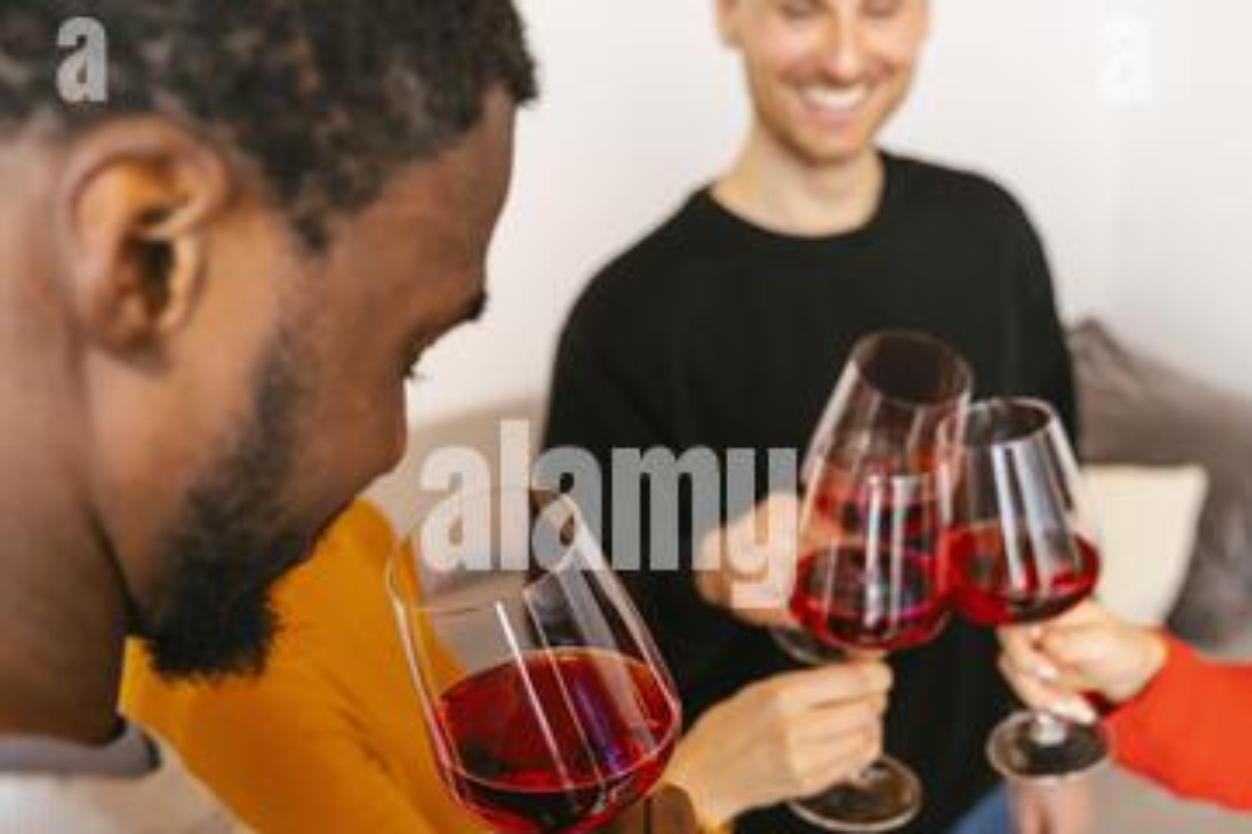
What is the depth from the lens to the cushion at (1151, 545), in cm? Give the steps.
Opposite edges: (1145, 466), (1146, 625)
Real size across the line of sight ≈ 19.4 cm
Size in the image = sqrt((1146 - 1145)^2 + (625 - 466)^2) = 159 px
Focal length ≈ 1590 px
Distance = focal length * real size / size in the image = 1590 * 19.4 / 159 = 194.0 cm
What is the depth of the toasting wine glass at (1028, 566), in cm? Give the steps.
Opposite edges: (1018, 399), (1033, 780)
Real size across the line of sight ≈ 24.0 cm
Size in the image = sqrt((1033 - 1018)^2 + (780 - 399)^2) = 381 px
Distance = focal length * real size / size in the image = 1590 * 24.0 / 381 = 100.2 cm
